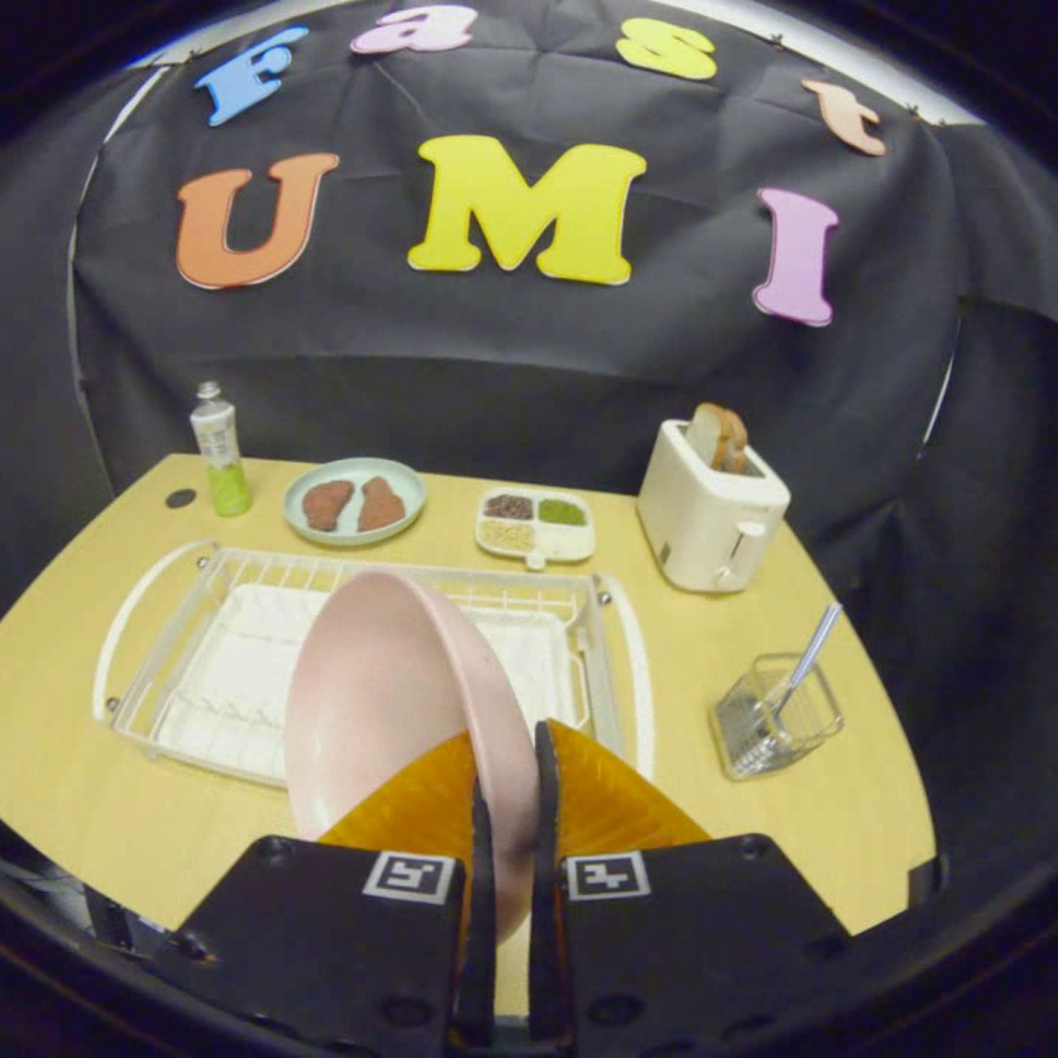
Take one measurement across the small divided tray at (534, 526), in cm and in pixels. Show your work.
Real size ≈ 16.7 cm
Opposite edges: (476, 523), (594, 535)
Size in the image = sqrt((594 - 476)^2 + (535 - 523)^2) = 119 px
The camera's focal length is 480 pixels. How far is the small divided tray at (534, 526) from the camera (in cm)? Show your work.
Depth = focal length * real size / size in the image = 480 * 16.7 / 119 = 67.4 cm
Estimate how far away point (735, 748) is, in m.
0.351
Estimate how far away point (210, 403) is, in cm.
51.0
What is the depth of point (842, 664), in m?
0.478
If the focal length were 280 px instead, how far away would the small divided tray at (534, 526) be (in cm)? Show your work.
Depth = focal length * real size / size in the image = 280 * 16.7 / 119 = 39.3 cm
